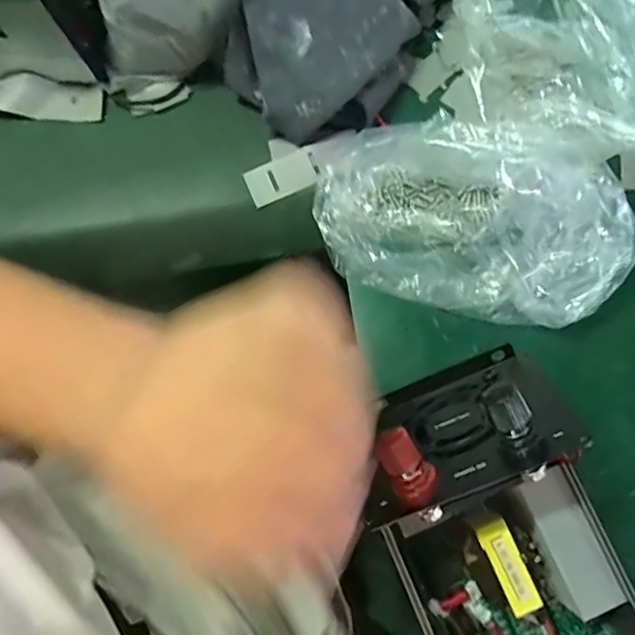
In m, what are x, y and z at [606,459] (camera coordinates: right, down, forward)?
(0.176, 0.086, 0.314)

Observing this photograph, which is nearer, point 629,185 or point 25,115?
point 629,185

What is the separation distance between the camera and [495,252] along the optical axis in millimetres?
345

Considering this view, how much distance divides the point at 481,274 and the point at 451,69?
0.16m

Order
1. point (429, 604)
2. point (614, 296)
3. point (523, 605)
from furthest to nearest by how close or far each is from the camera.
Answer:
1. point (614, 296)
2. point (429, 604)
3. point (523, 605)

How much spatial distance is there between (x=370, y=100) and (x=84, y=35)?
189 millimetres

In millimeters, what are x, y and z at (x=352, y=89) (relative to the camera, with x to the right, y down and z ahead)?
(24, -144, 346)

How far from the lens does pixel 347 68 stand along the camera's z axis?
0.34 metres

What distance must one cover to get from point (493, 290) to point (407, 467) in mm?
165

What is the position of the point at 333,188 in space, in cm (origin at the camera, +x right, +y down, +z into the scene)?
(1.2, -8.3, 34.8)

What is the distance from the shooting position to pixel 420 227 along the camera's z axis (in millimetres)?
354

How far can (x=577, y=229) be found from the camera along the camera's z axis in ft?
1.05

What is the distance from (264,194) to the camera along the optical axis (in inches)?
14.30

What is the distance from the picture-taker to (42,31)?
352 mm

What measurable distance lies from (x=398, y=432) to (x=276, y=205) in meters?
0.19

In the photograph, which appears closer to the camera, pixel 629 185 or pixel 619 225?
pixel 619 225

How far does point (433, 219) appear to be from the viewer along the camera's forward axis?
1.161 feet

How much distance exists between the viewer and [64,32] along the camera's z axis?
1.157ft

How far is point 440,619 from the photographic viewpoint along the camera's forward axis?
0.958ft

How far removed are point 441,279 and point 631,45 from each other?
20.0cm

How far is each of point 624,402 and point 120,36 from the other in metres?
0.39

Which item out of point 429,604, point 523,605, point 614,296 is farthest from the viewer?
point 614,296

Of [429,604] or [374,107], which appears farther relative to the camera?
[374,107]
